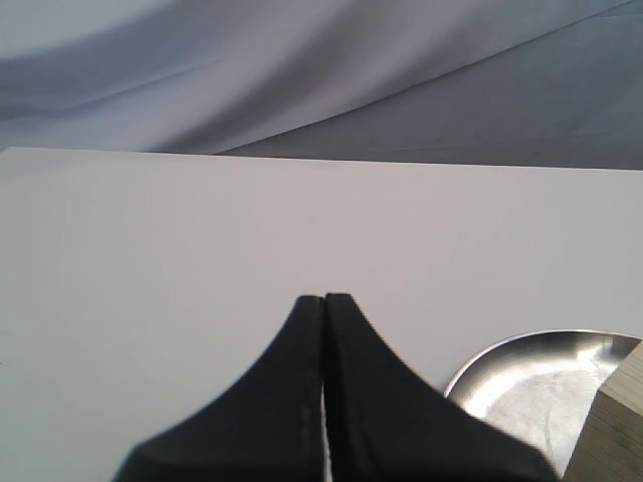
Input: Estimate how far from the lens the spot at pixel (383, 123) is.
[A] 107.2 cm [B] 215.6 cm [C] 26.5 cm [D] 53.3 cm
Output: [A]
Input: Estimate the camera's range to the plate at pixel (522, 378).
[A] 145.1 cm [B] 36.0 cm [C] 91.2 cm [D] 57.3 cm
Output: [B]
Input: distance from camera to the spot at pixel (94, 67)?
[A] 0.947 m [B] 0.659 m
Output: [A]
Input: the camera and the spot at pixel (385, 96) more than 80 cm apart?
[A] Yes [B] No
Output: [A]
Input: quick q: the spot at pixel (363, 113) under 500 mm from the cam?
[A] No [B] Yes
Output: [A]
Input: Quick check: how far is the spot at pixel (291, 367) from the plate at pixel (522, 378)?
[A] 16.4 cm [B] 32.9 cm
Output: [B]
